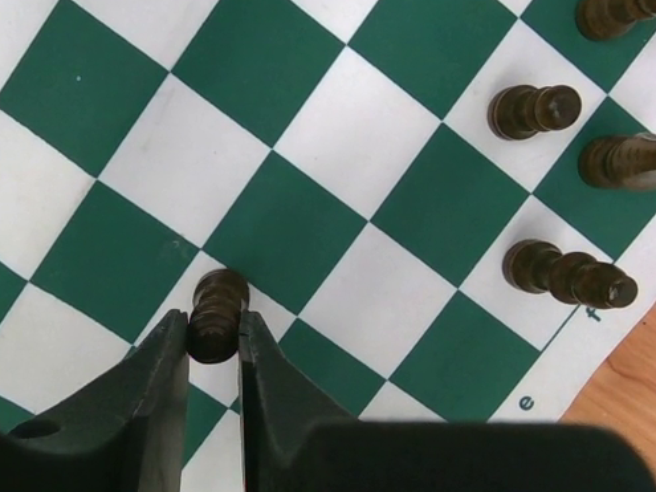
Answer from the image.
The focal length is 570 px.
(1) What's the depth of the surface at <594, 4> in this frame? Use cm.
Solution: It's about 17.6 cm away.
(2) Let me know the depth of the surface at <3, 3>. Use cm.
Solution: 14.7 cm, roughly.
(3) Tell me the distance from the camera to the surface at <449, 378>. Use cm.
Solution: Estimated at 19.4 cm.
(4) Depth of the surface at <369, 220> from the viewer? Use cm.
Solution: Depth: 17.9 cm.
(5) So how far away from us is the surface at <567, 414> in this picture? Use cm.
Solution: Approximately 20.7 cm.
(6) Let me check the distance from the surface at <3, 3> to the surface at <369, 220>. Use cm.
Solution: approx 12.3 cm
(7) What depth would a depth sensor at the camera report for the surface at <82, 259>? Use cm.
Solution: The surface at <82, 259> sits about 16.2 cm away.
